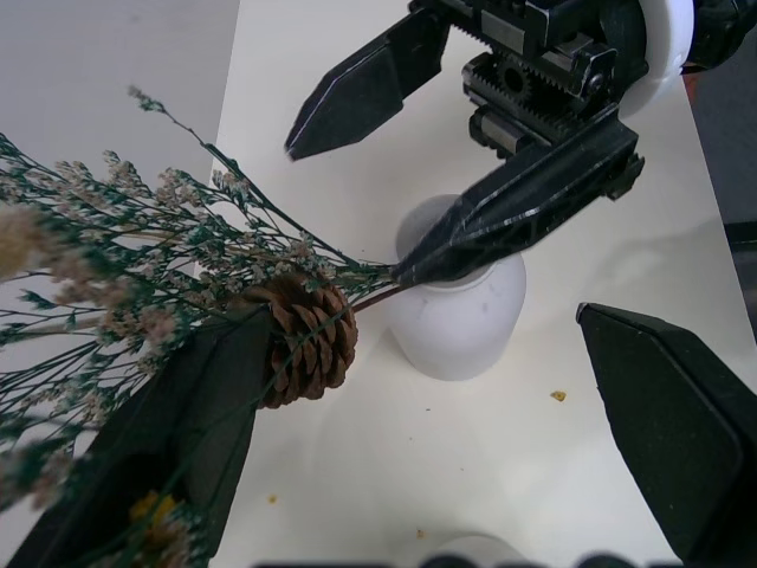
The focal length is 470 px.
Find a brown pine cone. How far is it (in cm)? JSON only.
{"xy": [311, 366], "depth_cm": 12.0}
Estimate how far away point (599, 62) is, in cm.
11.2
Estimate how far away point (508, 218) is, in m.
0.112
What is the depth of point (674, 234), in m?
0.314
